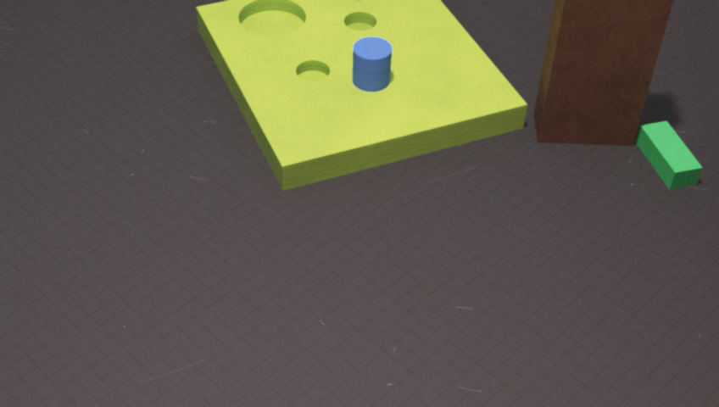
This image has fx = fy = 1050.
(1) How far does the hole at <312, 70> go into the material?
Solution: 1 cm.
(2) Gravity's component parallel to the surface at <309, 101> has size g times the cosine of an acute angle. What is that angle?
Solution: 90 deg.
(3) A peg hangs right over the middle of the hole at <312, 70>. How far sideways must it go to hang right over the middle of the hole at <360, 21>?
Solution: 7 cm.
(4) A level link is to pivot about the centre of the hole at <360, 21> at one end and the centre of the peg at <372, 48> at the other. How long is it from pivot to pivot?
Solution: 7 cm.
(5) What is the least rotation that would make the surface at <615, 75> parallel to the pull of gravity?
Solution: 0 deg.
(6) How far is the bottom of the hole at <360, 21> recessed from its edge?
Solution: 1 cm.
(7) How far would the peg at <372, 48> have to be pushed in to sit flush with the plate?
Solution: 3 cm.
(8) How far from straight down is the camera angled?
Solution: 46 deg.
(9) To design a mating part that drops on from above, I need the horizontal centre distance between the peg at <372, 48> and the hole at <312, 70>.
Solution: 4 cm.
